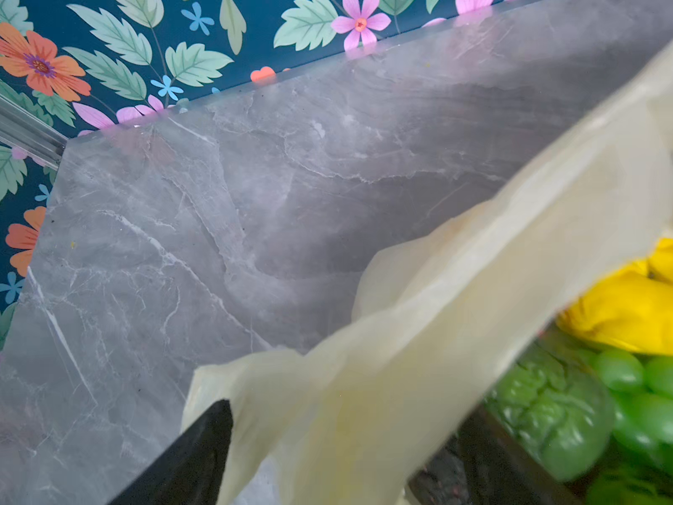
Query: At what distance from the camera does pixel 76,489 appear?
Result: Roughly 24.3 cm
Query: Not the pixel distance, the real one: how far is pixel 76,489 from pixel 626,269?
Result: Roughly 41.2 cm
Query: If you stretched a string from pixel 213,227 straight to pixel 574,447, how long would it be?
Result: Roughly 30.0 cm
